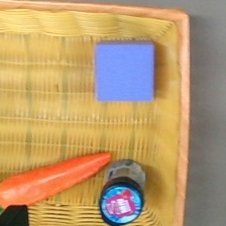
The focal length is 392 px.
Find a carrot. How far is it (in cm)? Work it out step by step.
Position in the image: (53, 179)
Endpoints: (50, 165), (58, 193)
Size in pixels = sqrt((58 - 50)^2 + (193 - 165)^2) = 29 px
Real size ≈ 3.5 cm
Depth = focal length * real size / size in pixels = 392 * 3.5 / 29 = 47.3 cm
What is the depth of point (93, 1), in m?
0.463
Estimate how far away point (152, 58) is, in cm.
41.5
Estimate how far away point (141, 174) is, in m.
0.469
